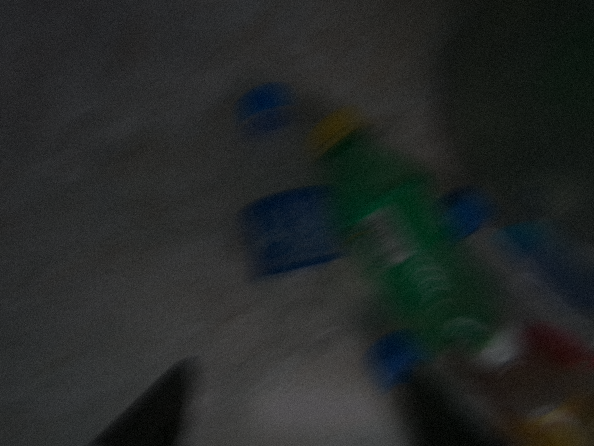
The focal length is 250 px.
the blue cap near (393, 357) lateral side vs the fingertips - Right
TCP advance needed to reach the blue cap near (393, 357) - 45 mm
